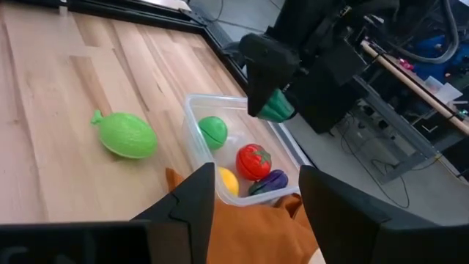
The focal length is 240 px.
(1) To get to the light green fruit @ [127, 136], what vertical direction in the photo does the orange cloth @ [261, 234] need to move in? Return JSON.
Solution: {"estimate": "up"}
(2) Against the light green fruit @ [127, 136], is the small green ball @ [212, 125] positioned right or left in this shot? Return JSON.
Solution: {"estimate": "right"}
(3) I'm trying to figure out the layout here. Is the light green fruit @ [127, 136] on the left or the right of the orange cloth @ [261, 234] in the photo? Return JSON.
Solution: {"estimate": "left"}
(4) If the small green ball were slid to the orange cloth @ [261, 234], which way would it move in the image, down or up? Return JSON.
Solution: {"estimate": "down"}
